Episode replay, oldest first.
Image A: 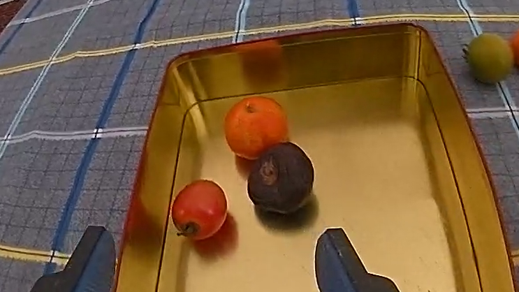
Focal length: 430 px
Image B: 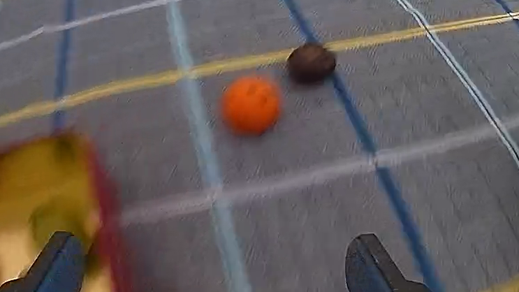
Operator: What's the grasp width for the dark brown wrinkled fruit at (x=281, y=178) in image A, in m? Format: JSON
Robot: {"value_m": 0.036}
